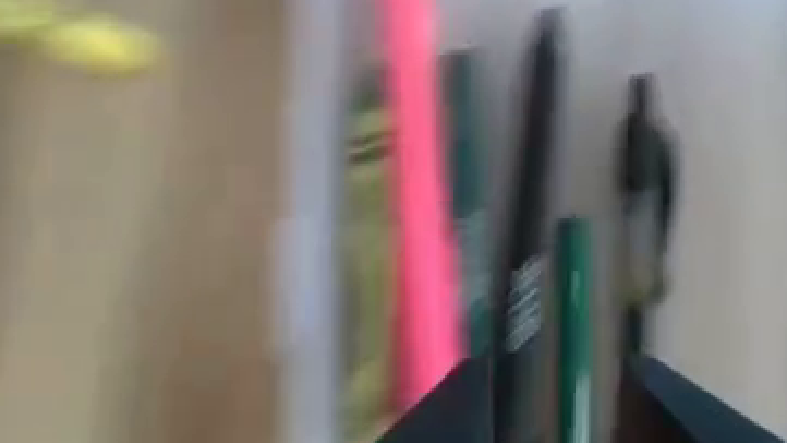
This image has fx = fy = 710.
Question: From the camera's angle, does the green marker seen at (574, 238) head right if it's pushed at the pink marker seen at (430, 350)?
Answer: No.

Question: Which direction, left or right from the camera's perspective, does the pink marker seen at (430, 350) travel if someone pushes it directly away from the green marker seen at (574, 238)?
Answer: Left.

